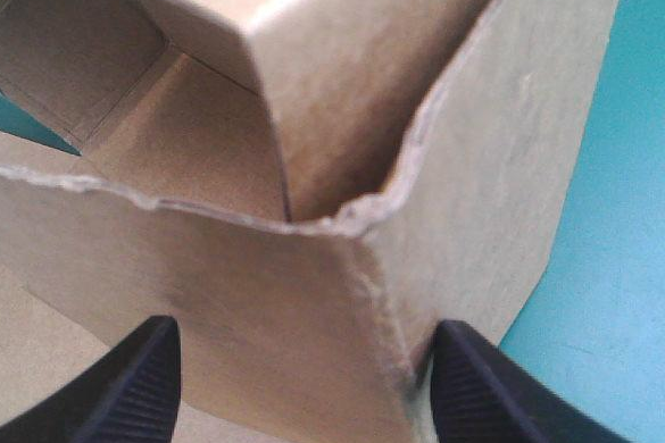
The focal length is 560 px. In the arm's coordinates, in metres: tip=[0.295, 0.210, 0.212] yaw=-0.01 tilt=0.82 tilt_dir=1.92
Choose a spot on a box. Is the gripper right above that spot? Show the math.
Box: pixel (309, 316)
Spot straight below the gripper: (306, 357)
Gap right in the picture ~ 0.010 m
Gap up in the picture ~ 0.003 m
Picture right, in the arm's axes = (cos(yaw), sin(yaw)) = (cos(-0.01), sin(-0.01)) = (1.000, -0.010)
Picture up, in the arm's axes = (-sin(yaw), cos(yaw)) = (0.010, 1.000)
Move = gap right * picture right + gap up * picture up = 0.010 * (1.000, -0.010) + 0.003 * (0.010, 1.000) = (0.010, 0.003) m
Target = tip + move = (0.295, 0.210) + (0.010, 0.003) = (0.305, 0.213) m
Length of the move = sqrt(0.010**2 + 0.003**2) = 0.010 m
Lined up (within 0.02 m)? 0.010 < 0.02, so yes
